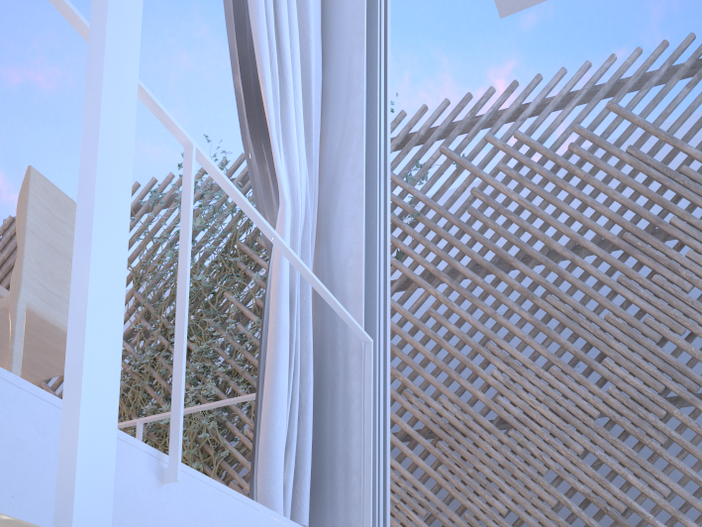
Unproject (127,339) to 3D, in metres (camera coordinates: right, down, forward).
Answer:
(-1.24, 0.39, 4.76)

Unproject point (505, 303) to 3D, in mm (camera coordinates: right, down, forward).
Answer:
(693, 170, 3922)

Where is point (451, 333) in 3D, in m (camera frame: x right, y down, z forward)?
(0.46, 0.30, 4.00)

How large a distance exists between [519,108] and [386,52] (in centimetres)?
219

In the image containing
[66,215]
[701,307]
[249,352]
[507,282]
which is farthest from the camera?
[249,352]

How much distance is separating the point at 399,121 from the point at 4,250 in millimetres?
2480

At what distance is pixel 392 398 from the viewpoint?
3.93m

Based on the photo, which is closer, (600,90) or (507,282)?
(507,282)

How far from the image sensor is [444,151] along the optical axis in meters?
4.46

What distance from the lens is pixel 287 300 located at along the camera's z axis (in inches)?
73.1

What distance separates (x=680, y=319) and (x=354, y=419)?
223 centimetres

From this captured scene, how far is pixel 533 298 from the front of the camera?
388 cm

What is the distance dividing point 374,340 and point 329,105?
607 millimetres

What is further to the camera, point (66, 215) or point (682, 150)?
point (682, 150)

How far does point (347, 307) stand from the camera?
199 cm

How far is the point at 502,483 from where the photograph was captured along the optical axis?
11.4 ft

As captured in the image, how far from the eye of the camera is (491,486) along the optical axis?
347 cm

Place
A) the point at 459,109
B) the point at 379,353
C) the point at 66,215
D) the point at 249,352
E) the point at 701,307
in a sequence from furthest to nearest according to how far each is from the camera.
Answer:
1. the point at 459,109
2. the point at 249,352
3. the point at 701,307
4. the point at 379,353
5. the point at 66,215

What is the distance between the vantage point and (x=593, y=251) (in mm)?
3906

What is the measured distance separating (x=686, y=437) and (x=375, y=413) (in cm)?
311

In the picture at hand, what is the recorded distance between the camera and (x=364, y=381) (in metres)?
1.86

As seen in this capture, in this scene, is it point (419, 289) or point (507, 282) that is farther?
point (419, 289)

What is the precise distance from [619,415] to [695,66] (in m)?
1.70
